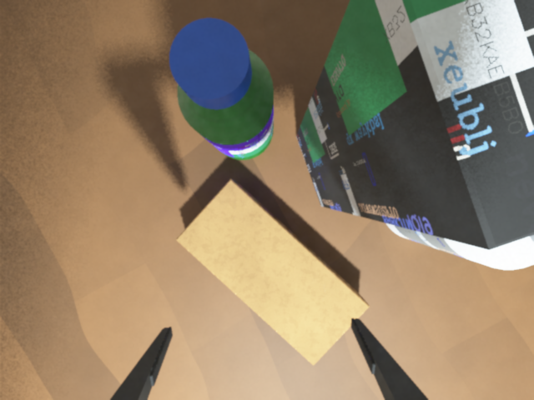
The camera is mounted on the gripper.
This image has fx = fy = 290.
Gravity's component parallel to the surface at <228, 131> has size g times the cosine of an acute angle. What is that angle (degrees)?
26
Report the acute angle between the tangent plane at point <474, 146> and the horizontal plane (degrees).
0
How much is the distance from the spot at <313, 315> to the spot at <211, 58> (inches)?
6.7
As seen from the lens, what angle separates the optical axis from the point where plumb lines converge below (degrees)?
2
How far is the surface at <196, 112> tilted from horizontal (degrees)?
64
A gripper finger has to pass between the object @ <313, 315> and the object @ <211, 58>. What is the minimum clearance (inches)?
0.6
